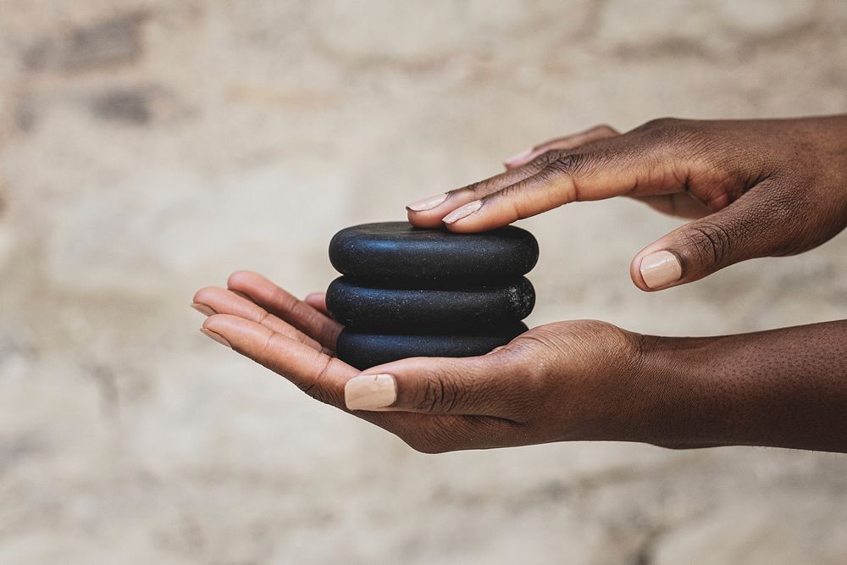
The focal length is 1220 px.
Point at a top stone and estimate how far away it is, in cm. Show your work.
Pixel: (431, 254)
Edge pixels: (329, 252), (536, 256)
Size in pixels = sqrt((536 - 329)^2 + (256 - 252)^2) = 207 px
Real size ≈ 7.6 cm
Distance from the camera = focal length * real size / size in pixels = 1220 * 7.6 / 207 = 44.8 cm
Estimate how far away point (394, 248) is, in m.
0.445
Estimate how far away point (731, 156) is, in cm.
48.3
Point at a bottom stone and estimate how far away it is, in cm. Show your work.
Pixel: (417, 345)
Edge pixels: (335, 351), (525, 329)
Size in pixels = sqrt((525 - 335)^2 + (351 - 329)^2) = 191 px
Real size ≈ 7.0 cm
Distance from the camera = focal length * real size / size in pixels = 1220 * 7.0 / 191 = 44.7 cm
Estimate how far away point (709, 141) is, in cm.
48.4
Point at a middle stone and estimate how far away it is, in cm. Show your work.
Pixel: (428, 306)
Edge pixels: (328, 307), (534, 304)
Size in pixels = sqrt((534 - 328)^2 + (307 - 304)^2) = 206 px
Real size ≈ 7.6 cm
Distance from the camera = focal length * real size / size in pixels = 1220 * 7.6 / 206 = 45.0 cm
